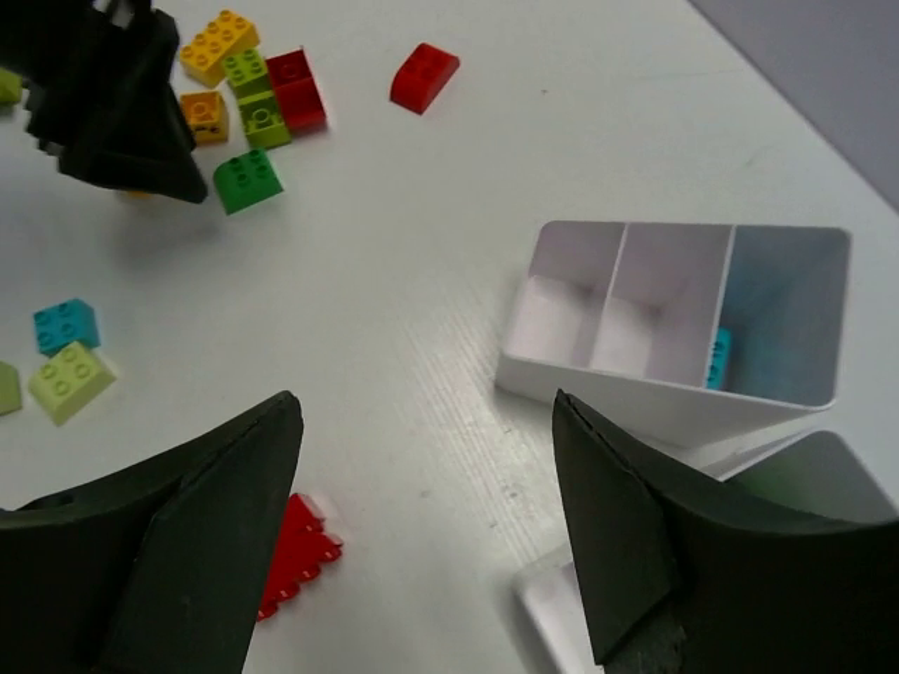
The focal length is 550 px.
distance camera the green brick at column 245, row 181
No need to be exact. About 41 cm.
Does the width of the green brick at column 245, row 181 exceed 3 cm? Yep.
